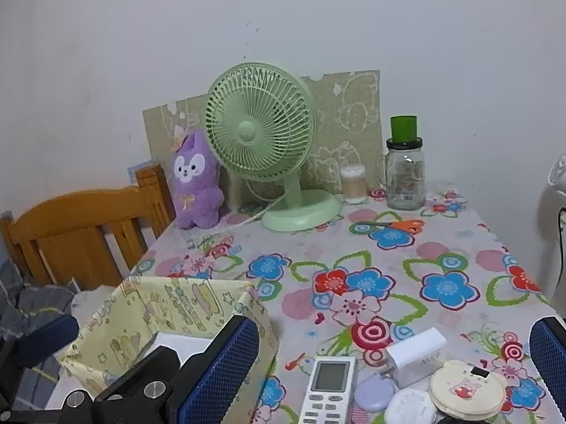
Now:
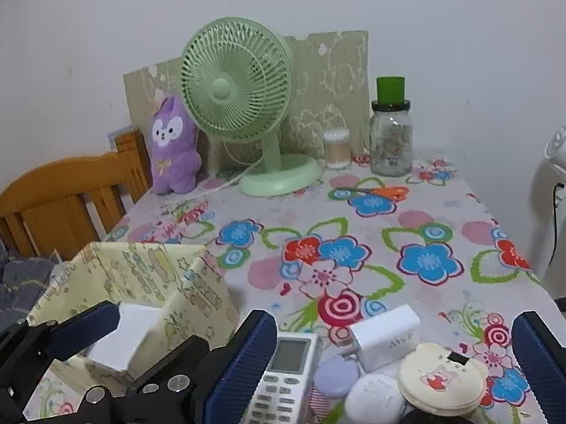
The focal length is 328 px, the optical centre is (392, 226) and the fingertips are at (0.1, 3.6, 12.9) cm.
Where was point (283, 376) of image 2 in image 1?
[327, 394]
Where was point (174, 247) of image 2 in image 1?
[216, 282]
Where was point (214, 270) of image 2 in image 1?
[259, 303]
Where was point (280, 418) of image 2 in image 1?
out of view
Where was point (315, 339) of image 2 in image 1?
[354, 362]
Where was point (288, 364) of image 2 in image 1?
[330, 384]
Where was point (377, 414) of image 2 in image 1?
[413, 422]
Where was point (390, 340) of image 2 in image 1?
[421, 359]
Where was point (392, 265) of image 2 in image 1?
[415, 294]
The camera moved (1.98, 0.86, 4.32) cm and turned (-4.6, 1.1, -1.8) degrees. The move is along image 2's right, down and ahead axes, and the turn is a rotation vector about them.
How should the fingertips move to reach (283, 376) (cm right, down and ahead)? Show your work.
Same point in image 1: (327, 394)
Lens distortion: too large to triangulate
Depth ≈ 24.2 cm
Right of the camera ≈ -9.1 cm
Down from the camera ≈ 12.5 cm
Offset = (right, down, depth) − fingertips = (-9.1, 12.5, 24.2) − (0.1, 3.6, 12.9) = (-9.2, 8.9, 11.3) cm
Between the fingers? no
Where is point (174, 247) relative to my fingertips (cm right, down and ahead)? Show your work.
Same point in image 1: (216, 282)
Lens distortion: too large to triangulate
Depth ≈ 26.4 cm
Right of the camera ≈ -21.0 cm
Down from the camera ≈ 2.1 cm
Offset = (right, down, depth) − fingertips = (-21.0, 2.1, 26.4) − (0.1, 3.6, 12.9) = (-21.1, -1.5, 13.5) cm
Between the fingers? no
